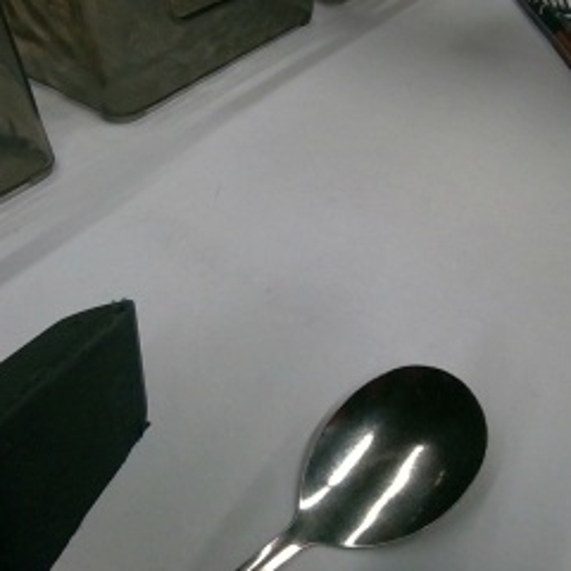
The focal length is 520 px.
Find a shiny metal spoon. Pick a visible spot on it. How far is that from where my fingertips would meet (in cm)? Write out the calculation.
Where the fingertips would meet: at (391, 320), depth: about 11.4 cm
Shiny metal spoon: at (400, 441), depth: about 13.2 cm
Forward = object depth - fingertip depth = 13.2 - 11.4 = 1.8 cm
Right of the fingertips: about 0.4 cm
Down from the fingertips: about 3.2 cm
Total distance = sqrt(forward^2 + right^2 + down^2) = sqrt(1.8^2 + 0.4^2 + 3.2^2) = 3.7 cm
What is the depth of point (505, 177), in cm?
23.1
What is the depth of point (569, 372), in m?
0.167
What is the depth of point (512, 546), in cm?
12.9
